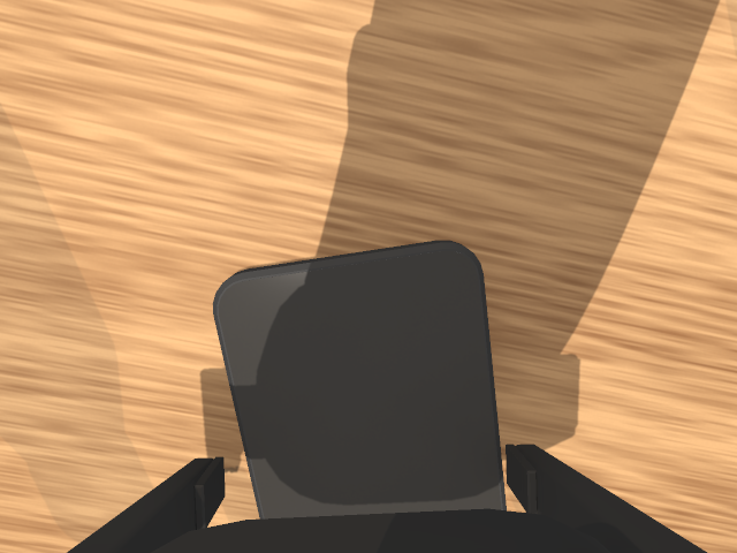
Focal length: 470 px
| pixel (245, 99) ↔ the phone @ (364, 383) distance | 3.2 inches |
| viewer distance to the phone @ (364, 383) | 5.1 inches |
| pixel (30, 548)–pixel (109, 490) distance | 1.3 inches |
